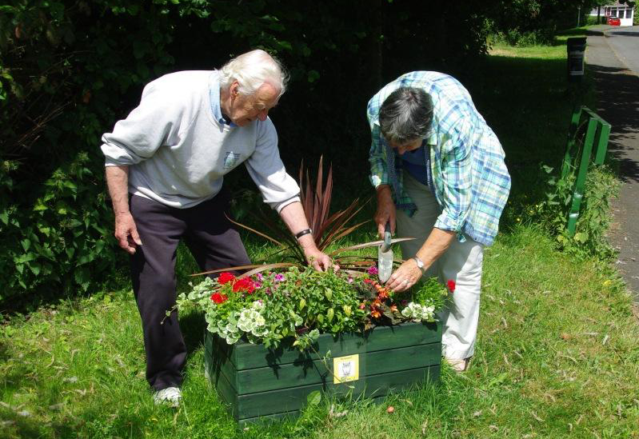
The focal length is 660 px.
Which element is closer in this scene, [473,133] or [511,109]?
[473,133]

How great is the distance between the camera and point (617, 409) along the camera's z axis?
3.50 metres

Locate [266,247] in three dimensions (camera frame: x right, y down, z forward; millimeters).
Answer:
(-424, 225, 5297)

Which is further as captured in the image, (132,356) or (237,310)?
(132,356)

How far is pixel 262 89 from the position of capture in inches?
114

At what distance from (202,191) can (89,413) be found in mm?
1243

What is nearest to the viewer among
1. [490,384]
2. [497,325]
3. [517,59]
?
[490,384]

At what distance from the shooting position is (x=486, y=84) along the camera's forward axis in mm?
16156

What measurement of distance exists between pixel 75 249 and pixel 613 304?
12.5ft

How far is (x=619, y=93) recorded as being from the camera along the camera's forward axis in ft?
57.2

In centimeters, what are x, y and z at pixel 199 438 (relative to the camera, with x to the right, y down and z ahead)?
(-56, 102, 307)

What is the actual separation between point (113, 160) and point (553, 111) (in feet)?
37.8

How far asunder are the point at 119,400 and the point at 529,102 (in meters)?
12.3

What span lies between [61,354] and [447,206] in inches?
95.2

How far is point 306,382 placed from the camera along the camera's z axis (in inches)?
125

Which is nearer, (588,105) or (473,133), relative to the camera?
(473,133)

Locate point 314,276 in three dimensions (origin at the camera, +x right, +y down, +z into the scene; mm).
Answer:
(-23, 276, 3205)

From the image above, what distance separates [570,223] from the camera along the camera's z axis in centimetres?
570

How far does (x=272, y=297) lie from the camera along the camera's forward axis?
10.3 feet

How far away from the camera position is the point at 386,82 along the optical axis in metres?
10.3

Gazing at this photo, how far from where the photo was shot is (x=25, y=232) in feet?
13.8

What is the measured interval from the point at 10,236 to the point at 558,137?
8.67m

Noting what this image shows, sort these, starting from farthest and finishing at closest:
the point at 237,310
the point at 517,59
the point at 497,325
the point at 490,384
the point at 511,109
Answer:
the point at 517,59
the point at 511,109
the point at 497,325
the point at 490,384
the point at 237,310
